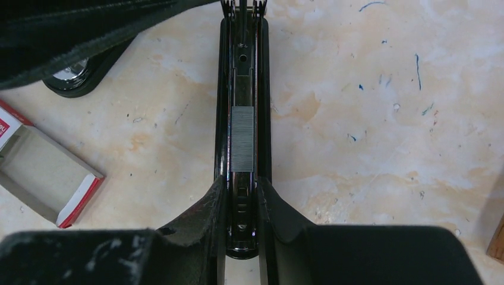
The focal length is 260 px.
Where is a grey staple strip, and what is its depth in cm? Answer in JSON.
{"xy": [242, 113], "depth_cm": 13.2}
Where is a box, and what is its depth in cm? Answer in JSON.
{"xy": [51, 180], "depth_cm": 16.9}
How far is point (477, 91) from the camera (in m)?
0.163
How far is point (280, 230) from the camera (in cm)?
7.0
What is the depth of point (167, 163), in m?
0.167
